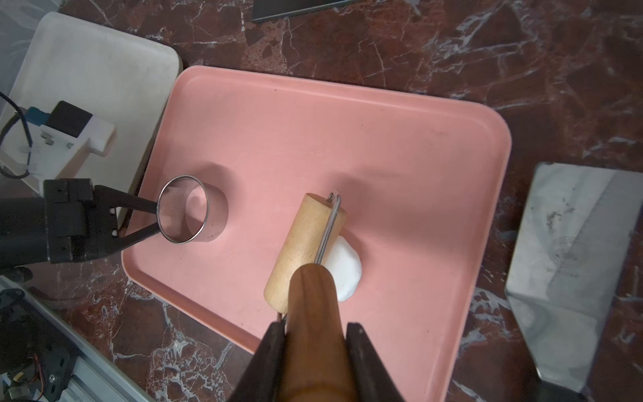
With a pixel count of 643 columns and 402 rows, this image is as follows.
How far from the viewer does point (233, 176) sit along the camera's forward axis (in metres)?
0.27

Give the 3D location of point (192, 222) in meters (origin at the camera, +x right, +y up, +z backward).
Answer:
(-0.151, -0.024, -0.279)

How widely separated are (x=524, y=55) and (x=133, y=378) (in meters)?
0.53

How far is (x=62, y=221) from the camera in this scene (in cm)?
19.4

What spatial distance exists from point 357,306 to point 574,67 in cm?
26.5

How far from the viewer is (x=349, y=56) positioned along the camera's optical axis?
24.7 cm

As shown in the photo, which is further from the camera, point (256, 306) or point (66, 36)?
point (66, 36)

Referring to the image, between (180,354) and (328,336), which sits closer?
(328,336)

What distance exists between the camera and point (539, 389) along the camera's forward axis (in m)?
0.16

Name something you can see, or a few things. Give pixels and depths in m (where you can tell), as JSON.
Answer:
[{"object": "ring cutter", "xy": [218, 216]}, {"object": "rolling pin", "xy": [300, 250], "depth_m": 0.181}, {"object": "steel scraper", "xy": [574, 261], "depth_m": 0.169}]

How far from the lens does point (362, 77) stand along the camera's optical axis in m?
0.24

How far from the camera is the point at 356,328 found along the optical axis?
7.4 centimetres

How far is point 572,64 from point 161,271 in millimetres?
460

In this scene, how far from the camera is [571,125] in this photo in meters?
0.18

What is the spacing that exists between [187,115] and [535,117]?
1.233 feet

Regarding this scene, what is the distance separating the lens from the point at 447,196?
20.1cm

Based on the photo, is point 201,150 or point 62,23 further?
point 62,23

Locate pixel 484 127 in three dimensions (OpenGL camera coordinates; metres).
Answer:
(0.150, 0.061, -0.198)
